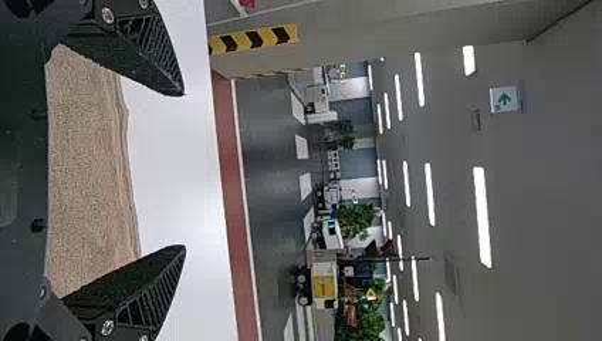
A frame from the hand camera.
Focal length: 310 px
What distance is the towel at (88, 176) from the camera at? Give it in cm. 28.3 cm
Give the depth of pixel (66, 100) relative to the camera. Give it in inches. 10.5 in
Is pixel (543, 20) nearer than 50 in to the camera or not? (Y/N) N
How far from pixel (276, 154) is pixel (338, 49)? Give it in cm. 266.5 cm
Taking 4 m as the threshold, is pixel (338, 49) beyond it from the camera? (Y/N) N
